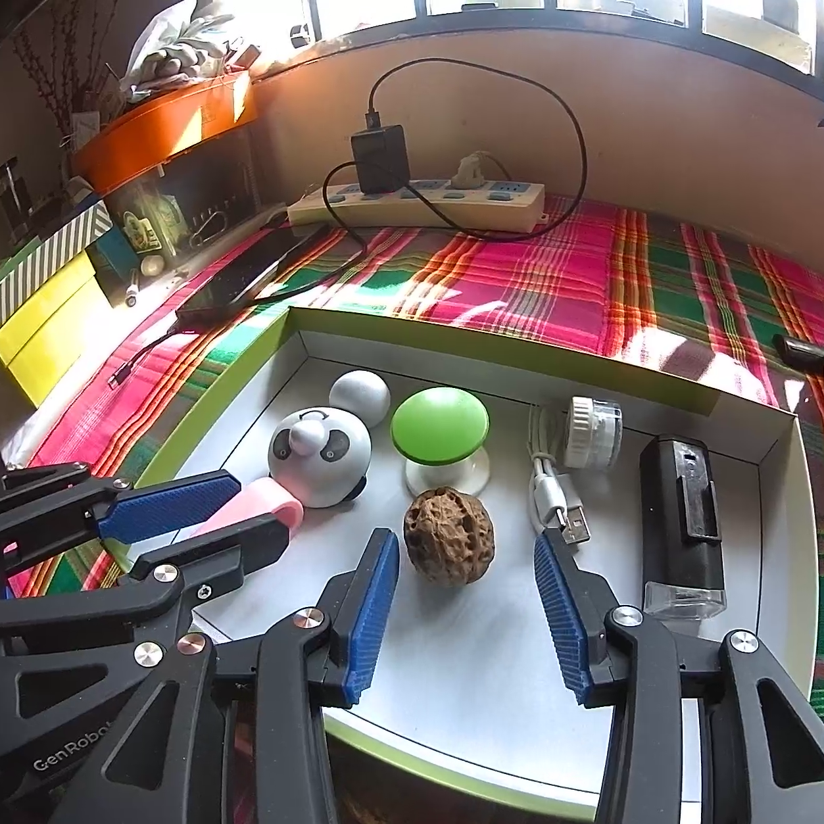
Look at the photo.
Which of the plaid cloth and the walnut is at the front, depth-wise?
The walnut.
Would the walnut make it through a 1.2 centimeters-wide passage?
No.
